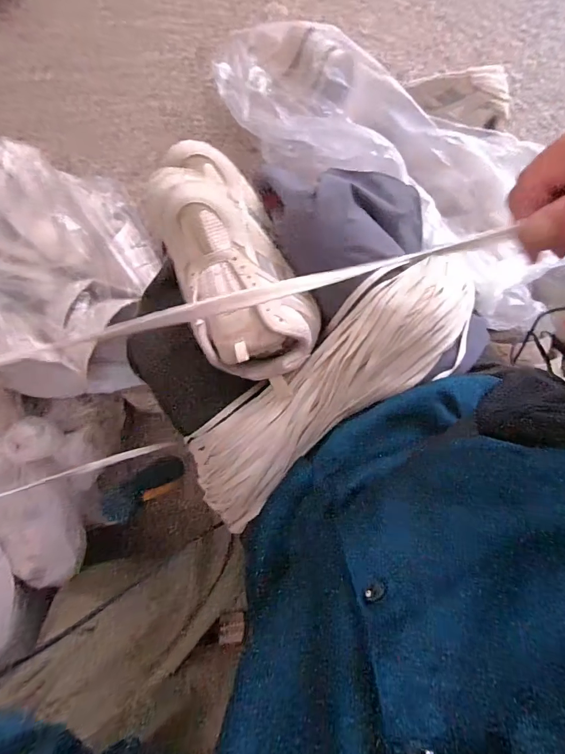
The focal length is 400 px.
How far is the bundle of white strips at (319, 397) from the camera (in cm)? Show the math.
Edge pixels: (200, 487), (468, 273)
Physical size across the line of sight ≈ 38.5 cm
Apparent size = √((468 - 200)² + (487 - 273)²) = 343 px
Depth = focal length · physical size / apparent size = 400 · 38.5 / 343 = 44.9 cm
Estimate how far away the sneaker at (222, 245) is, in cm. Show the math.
Edge pixels: (167, 151), (286, 374)
Physical size across the line of sight ≈ 29.0 cm
Apparent size = √((286 - 167)² + (374 - 151)²) = 253 px
Depth = focal length · physical size / apparent size = 400 · 29.0 / 253 = 45.8 cm
